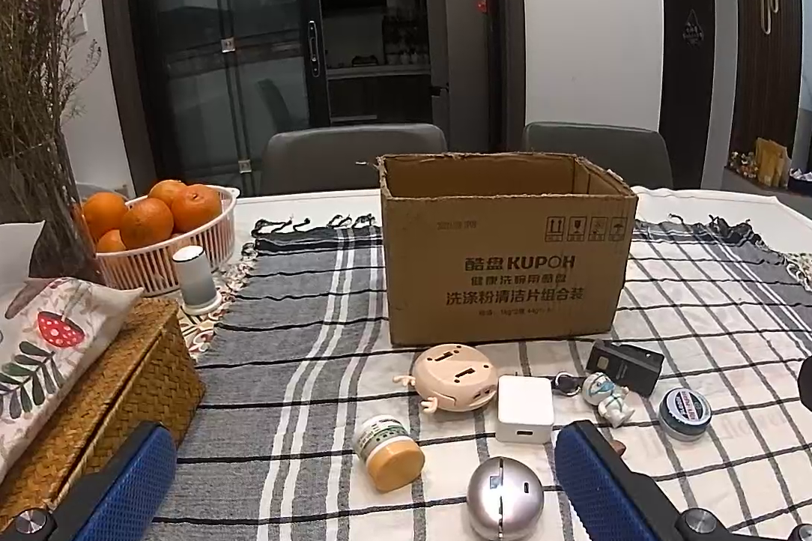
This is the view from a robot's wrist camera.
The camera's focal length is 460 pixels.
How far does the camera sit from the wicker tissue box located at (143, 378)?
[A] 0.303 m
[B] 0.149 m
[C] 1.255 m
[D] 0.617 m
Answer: A
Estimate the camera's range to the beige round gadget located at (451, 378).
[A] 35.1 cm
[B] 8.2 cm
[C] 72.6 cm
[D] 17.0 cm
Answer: A
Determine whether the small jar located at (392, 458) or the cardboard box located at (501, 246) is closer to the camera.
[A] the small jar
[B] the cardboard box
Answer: A
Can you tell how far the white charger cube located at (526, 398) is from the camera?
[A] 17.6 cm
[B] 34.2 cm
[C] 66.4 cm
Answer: B
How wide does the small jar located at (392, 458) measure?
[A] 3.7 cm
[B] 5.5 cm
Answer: A
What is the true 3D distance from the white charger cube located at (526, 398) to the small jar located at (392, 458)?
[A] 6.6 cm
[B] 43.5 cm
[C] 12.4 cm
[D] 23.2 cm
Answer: C
